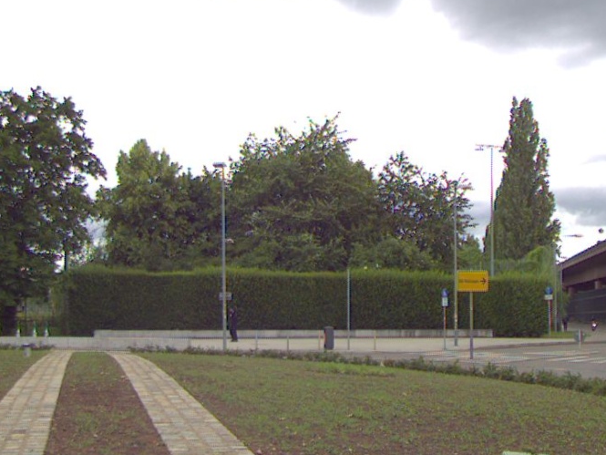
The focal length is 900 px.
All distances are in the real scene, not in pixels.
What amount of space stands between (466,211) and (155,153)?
23447 millimetres

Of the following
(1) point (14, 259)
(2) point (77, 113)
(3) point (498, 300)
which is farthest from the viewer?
(3) point (498, 300)

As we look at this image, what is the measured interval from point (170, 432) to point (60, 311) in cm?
4925

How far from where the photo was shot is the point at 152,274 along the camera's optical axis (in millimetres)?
53244

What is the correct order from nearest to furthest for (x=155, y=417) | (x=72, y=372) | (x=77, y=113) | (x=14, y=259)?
1. (x=155, y=417)
2. (x=72, y=372)
3. (x=14, y=259)
4. (x=77, y=113)

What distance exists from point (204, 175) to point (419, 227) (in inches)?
724

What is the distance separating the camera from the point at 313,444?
8.25m

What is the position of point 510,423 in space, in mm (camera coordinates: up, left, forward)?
(-2234, -2452, 10664)

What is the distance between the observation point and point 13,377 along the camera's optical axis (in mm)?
13940

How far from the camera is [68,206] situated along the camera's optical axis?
52.5m

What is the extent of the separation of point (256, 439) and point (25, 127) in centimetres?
5182

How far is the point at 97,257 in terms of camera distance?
63838mm

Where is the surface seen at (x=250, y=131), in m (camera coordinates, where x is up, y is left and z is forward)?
(6.74, 3.99, 66.34)

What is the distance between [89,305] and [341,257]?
759 inches

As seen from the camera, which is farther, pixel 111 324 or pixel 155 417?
pixel 111 324

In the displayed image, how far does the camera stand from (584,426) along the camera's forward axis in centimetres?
1077

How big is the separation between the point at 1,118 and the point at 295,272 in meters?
19.5

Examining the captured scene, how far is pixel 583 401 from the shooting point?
1373 centimetres

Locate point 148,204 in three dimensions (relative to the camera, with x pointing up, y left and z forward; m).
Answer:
(1.59, 11.61, 66.96)

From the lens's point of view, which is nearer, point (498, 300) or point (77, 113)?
point (77, 113)

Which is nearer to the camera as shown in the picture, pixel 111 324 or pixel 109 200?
pixel 111 324

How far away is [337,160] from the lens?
6457 centimetres

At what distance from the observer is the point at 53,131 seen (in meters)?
51.5
